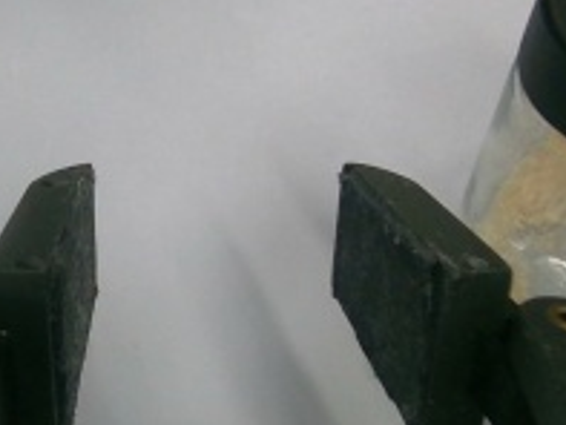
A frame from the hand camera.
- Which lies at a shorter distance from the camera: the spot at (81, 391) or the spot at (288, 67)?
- The spot at (81, 391).
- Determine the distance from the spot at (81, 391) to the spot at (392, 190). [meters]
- 0.102 meters.
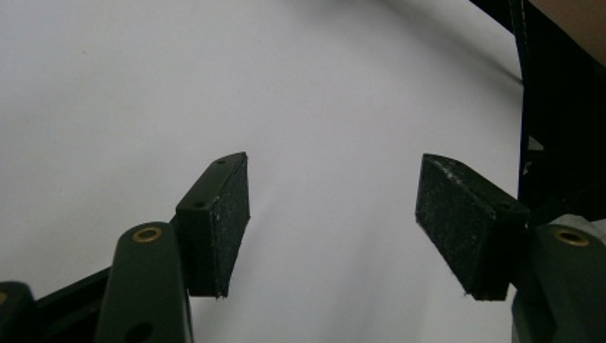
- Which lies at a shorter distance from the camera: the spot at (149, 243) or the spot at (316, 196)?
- The spot at (149, 243).
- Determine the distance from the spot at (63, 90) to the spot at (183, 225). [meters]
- 0.140 meters.
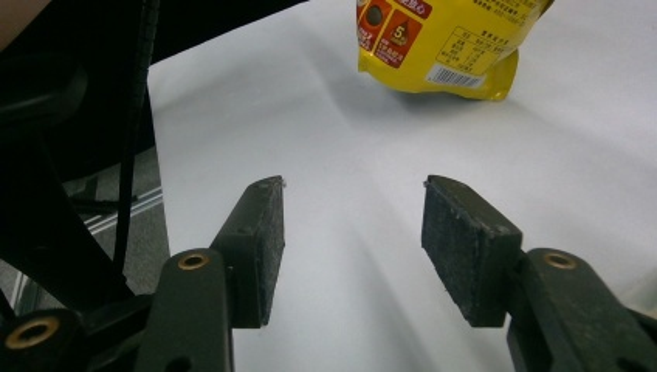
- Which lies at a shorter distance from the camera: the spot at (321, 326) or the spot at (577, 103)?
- The spot at (321, 326).
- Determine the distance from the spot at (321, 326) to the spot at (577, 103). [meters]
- 0.191 meters.
